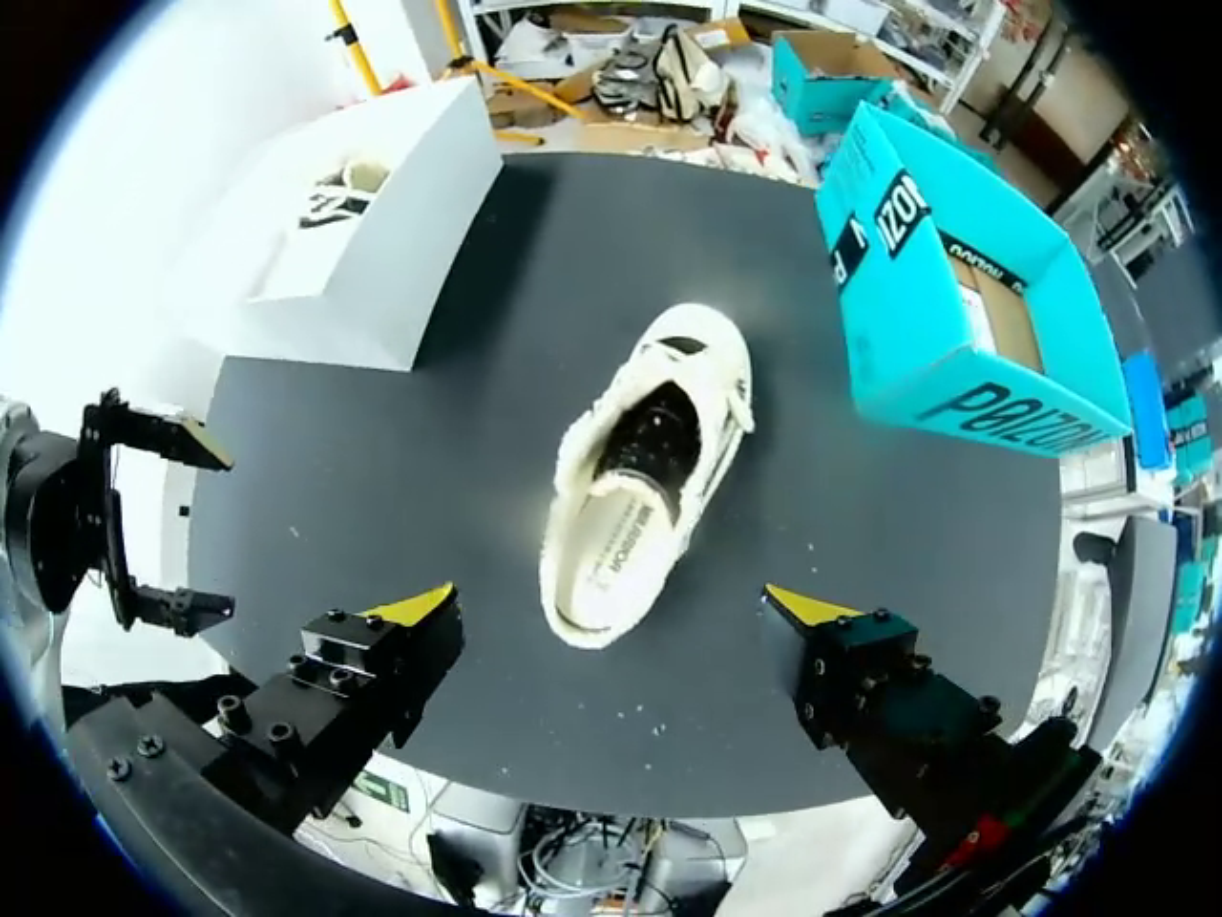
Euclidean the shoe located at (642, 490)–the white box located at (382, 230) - 27 cm
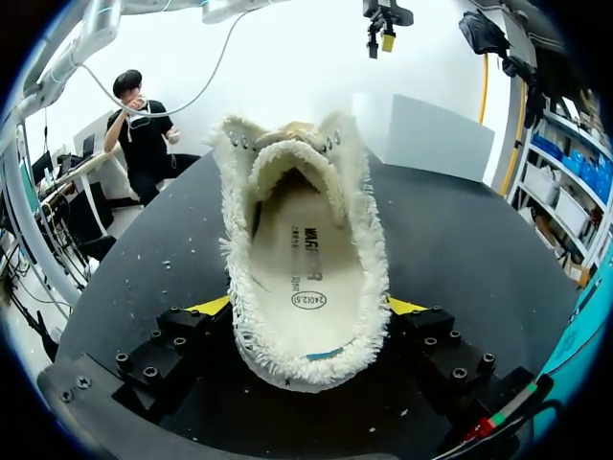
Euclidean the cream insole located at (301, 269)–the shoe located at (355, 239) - 4 cm
